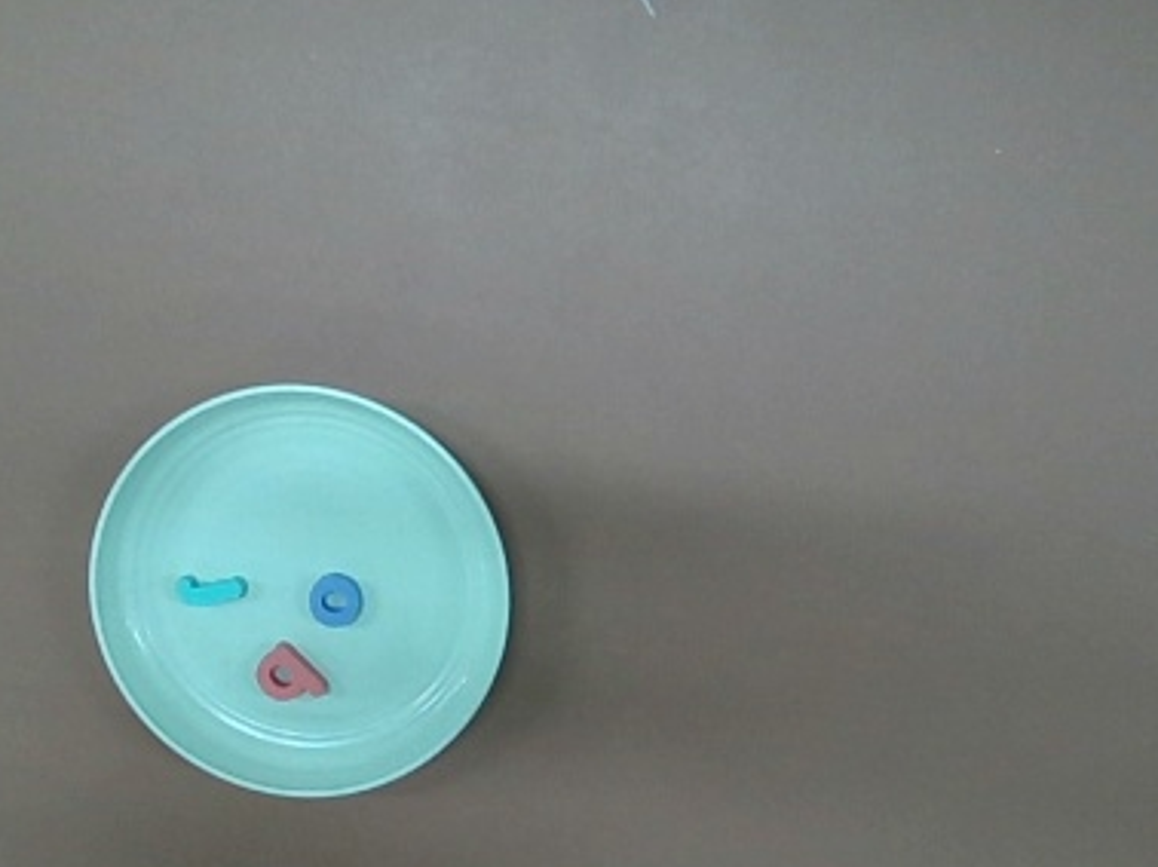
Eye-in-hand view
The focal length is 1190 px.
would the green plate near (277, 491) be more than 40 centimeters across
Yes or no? no
